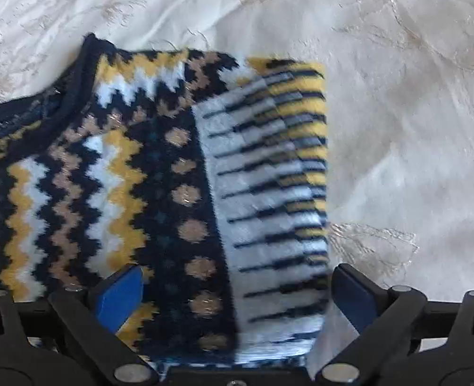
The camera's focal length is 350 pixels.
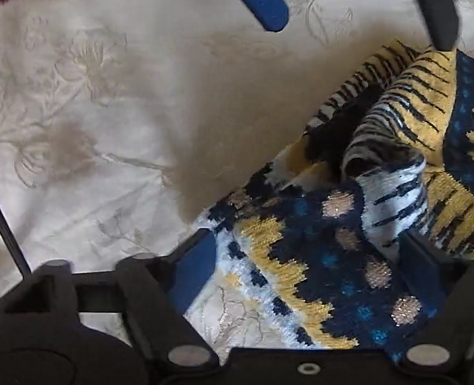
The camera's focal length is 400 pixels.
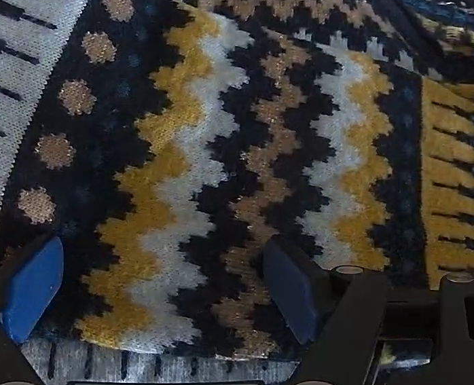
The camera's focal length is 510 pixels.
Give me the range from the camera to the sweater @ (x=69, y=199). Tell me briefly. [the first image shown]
Approximately 179 millimetres.

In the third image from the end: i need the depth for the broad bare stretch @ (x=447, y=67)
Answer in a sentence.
It's roughly 158 millimetres from the lens.

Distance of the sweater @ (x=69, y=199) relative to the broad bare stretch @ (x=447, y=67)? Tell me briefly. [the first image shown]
Straight line: 219 millimetres.

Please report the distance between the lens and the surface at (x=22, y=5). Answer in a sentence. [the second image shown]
I'd estimate 279 millimetres.

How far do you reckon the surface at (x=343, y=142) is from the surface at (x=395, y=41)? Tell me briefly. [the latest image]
Around 69 millimetres.

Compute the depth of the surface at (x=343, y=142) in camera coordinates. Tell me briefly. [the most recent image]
180 millimetres.

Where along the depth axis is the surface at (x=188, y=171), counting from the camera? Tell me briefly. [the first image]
171 millimetres, roughly.

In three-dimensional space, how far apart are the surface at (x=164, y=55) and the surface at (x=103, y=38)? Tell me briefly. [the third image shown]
About 22 millimetres apart.

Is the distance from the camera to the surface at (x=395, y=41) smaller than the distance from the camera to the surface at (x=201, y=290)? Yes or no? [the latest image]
no

